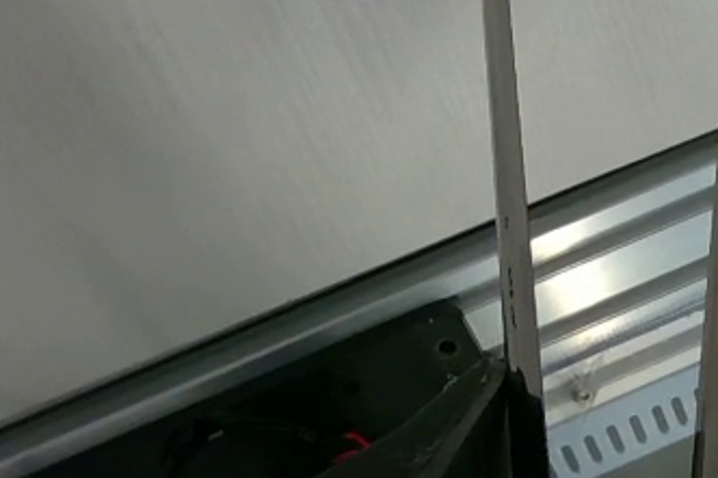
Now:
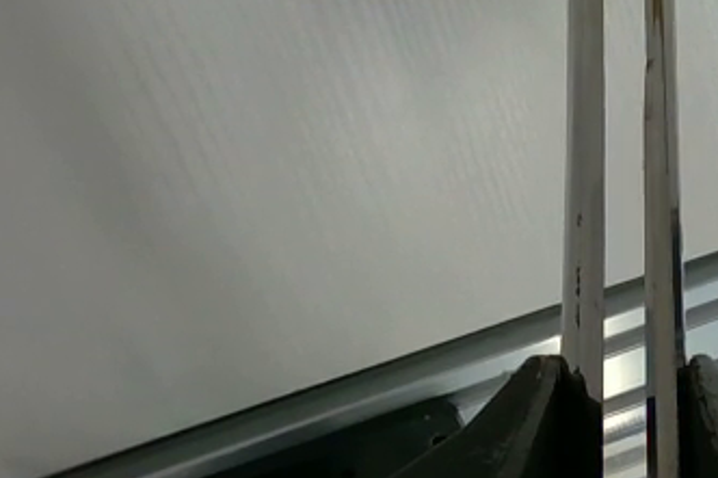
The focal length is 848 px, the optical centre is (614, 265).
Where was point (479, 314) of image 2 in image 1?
[478, 208]
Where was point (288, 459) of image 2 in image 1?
[287, 379]
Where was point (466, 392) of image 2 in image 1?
[470, 294]
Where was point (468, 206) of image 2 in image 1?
[458, 85]
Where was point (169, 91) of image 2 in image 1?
out of view
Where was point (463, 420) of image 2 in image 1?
[471, 326]
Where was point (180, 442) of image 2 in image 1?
[170, 368]
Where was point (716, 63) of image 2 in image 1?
out of view
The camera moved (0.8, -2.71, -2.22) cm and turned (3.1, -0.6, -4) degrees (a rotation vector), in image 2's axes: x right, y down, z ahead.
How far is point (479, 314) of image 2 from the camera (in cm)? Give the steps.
Same point in image 1: (478, 208)
Lens distortion: small
Without the rotation = (478, 208) rotated by (-3.1, 0.6, 4) degrees = (490, 245)
Parallax in y = 245 - 314 = -69 px
Pixels from centre = 245 - 265 = -20 px
Depth = (focal length · move down - pixels from centre · move ahead) / parallax = (848 · (-2.71) - (-20) · (-2.22)) / (-69) = (-2298.08 - 44.4) / (-69) = -2342.48 / (-69) = 33.9 cm
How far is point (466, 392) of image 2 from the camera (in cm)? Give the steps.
Same point in image 1: (470, 294)
Lens distortion: small
Without the rotation = (470, 294) rotated by (-3.1, 0.6, 4) degrees = (475, 330)
Parallax in y = 330 - 392 = -62 px
Pixels from centre = 330 - 265 = 65 px
Depth = (focal length · move down - pixels from centre · move ahead) / parallax = (848 · (-2.71) - 65 · (-2.22)) / (-62) = (-2298.08 - (-144.3)) / (-62) = -2153.78 / (-62) = 34.7 cm
